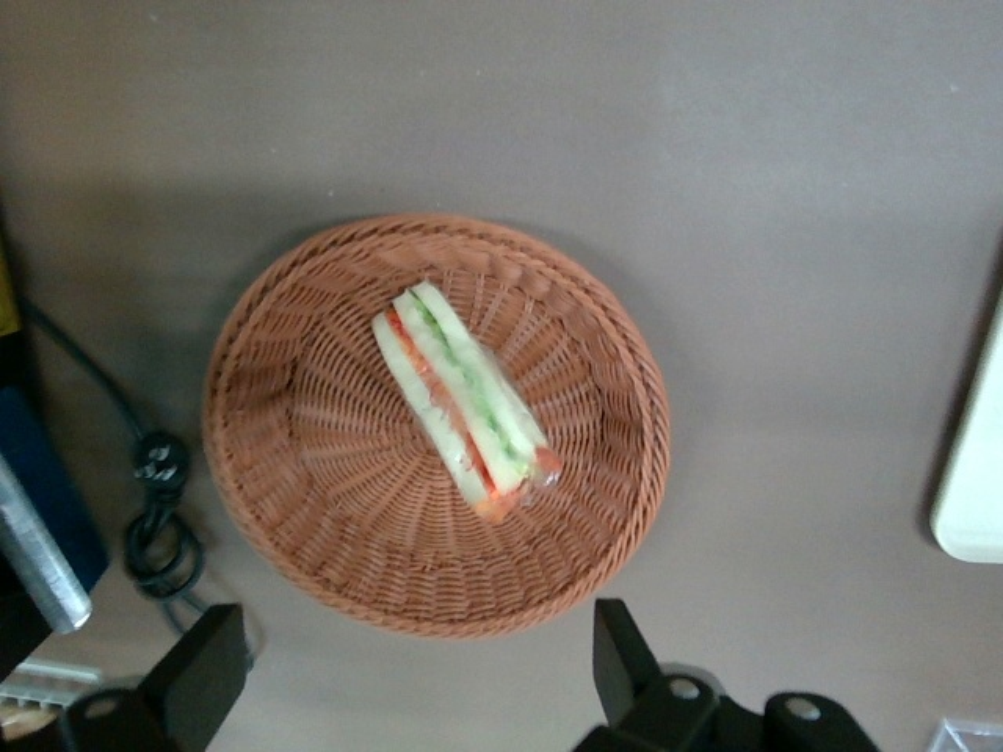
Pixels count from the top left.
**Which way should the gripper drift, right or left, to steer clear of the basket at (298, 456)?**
Right.

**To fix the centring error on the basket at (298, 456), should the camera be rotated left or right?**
Left.

